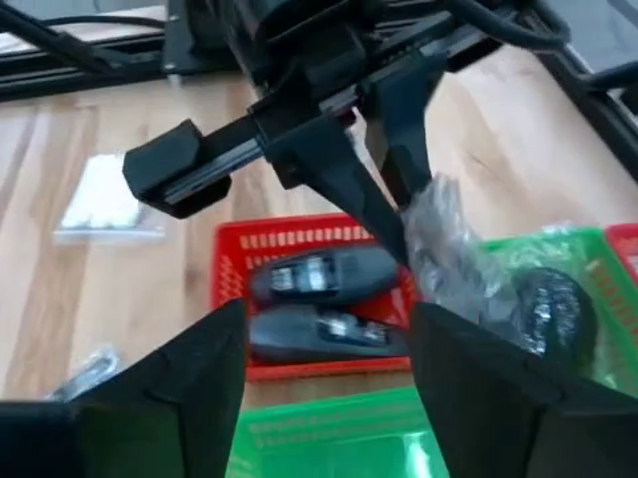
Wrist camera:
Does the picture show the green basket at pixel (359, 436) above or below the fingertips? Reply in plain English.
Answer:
In the picture, the green basket at pixel (359, 436) is below the fingertips.
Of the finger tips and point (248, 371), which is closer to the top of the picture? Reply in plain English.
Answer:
The finger tips are closer to the top edge than point (248, 371).
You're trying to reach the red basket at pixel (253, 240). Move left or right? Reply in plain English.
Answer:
From the hand's current position, the red basket at pixel (253, 240) is to the left.
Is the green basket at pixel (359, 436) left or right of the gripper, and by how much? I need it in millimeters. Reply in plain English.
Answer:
The off-center distance of the green basket at pixel (359, 436) from the gripper centerline is 34 millimetres to the right.
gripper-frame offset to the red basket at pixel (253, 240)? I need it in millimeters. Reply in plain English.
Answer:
The fingertips will meet the red basket at pixel (253, 240) after a gripper-frame move of 38 millimetres to the left, 58 millimetres down and 207 millimetres forward.
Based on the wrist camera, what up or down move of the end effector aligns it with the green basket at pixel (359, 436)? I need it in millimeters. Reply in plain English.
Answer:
In the tool frame, the green basket at pixel (359, 436)'s up/down displacement from the approach line is 156 millimetres down.
